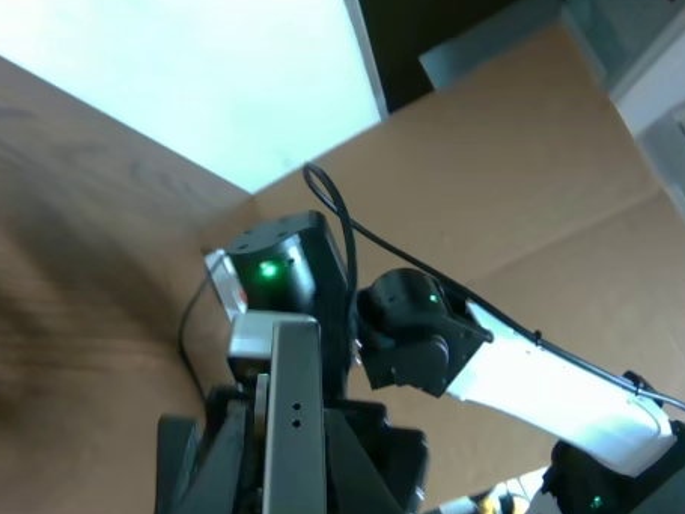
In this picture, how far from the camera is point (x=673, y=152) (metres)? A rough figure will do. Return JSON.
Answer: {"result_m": 2.82}
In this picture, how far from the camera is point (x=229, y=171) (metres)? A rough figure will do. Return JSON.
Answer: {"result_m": 1.02}
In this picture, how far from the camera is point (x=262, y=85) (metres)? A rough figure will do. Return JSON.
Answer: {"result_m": 0.77}
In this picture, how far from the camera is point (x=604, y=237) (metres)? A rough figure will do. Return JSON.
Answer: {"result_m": 0.97}
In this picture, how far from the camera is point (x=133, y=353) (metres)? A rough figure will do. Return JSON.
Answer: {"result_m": 0.47}
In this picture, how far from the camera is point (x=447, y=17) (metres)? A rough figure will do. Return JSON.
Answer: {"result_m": 1.01}
